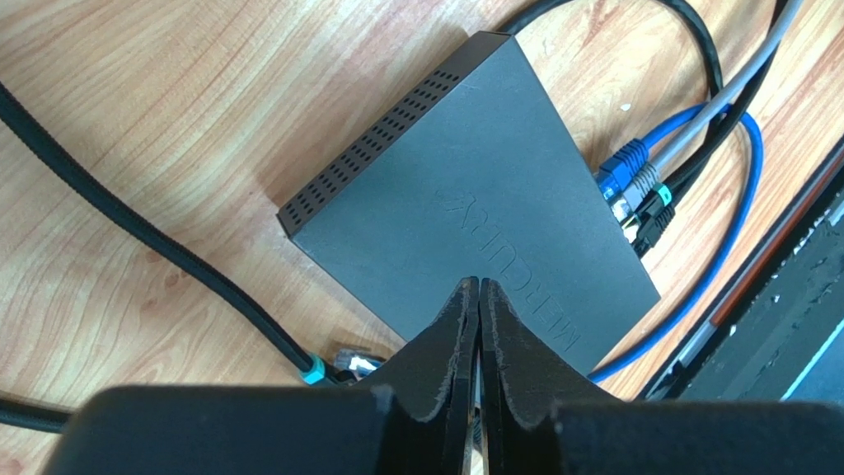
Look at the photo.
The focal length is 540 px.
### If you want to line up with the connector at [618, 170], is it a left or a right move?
Right

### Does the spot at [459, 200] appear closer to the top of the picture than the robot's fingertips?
Yes

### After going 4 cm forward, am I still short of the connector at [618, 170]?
Yes

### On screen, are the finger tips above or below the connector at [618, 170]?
Below

